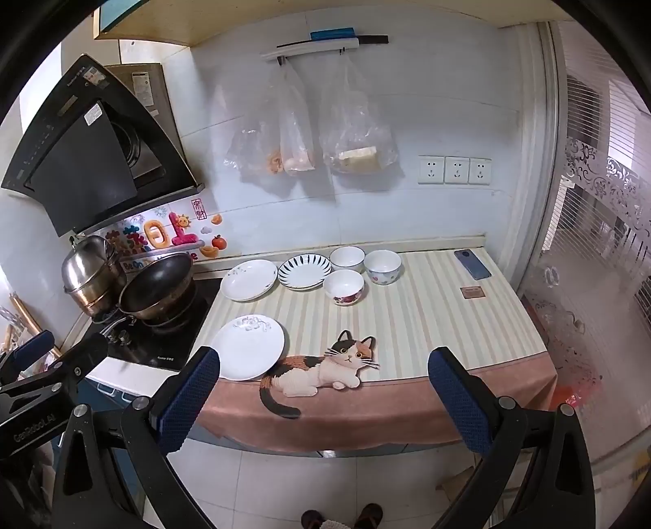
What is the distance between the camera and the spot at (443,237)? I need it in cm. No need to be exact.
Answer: 84 cm.
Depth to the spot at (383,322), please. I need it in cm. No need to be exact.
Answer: 65 cm.
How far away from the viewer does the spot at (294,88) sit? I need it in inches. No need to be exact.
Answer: 20 in.
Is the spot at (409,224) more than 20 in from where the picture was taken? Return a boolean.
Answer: True
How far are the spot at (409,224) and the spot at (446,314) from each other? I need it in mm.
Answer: 341 mm.
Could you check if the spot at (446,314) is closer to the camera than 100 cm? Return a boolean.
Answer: True
